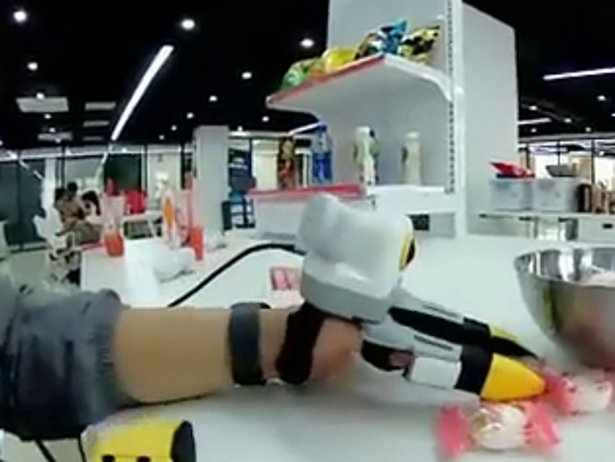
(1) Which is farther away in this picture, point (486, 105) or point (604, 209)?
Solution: point (486, 105)
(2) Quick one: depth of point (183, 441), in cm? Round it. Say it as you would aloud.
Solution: ten centimetres
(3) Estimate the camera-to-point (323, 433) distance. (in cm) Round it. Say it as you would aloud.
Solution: twenty-six centimetres
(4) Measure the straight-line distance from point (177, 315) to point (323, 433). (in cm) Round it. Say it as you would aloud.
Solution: fourteen centimetres
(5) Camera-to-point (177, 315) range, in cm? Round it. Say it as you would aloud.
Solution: thirty-two centimetres
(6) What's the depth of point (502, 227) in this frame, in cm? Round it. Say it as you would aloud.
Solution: two hundred ninety-four centimetres
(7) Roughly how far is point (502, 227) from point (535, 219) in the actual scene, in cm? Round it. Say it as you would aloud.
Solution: thirty-three centimetres
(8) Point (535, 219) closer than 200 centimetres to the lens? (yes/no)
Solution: no
